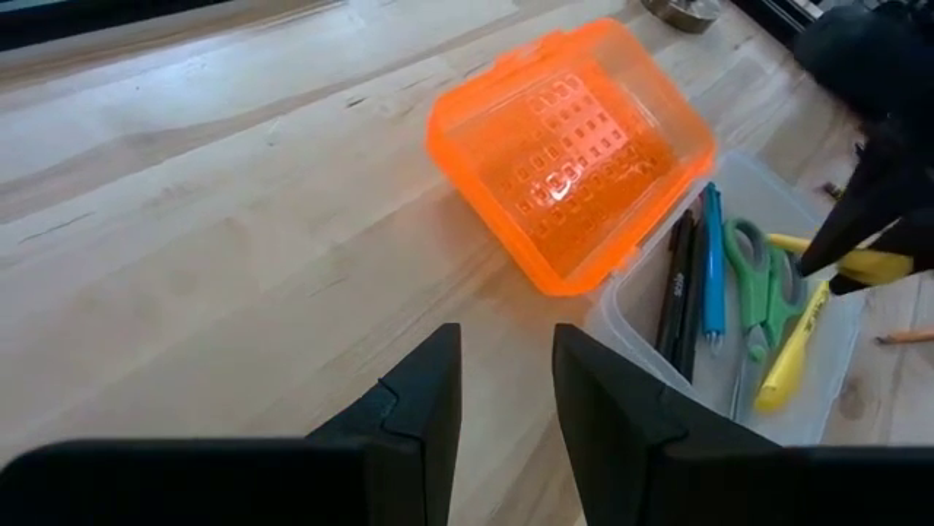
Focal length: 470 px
To back off from the yellow marker at pixel x=784, y=358, should the gripper head right or left in the camera's view? Format: JSON
=> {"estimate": "left"}
If the robot must leave behind whichever item appears nearer the top of the photo, which of the yellow marker at pixel x=784, y=358 or the blue pen at pixel x=712, y=263 does it take? Format: JSON
=> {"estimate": "the yellow marker"}
Imagine arms parked at each side of the frame. Which arm, right or left, would need to stretch less to reach the blue pen at pixel x=712, y=263? Format: JSON
=> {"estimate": "right"}
